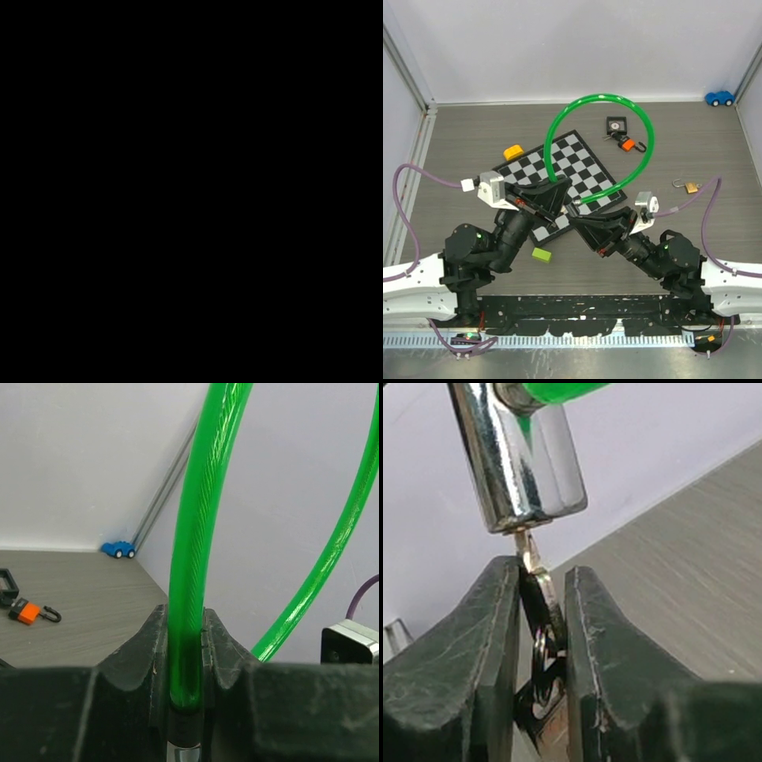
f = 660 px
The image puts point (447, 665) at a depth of 9.0 cm.
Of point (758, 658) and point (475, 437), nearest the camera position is point (475, 437).
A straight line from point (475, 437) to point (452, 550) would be 66.6 cm long.
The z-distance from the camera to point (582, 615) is 11.0 cm.
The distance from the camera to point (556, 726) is 12.0 cm.
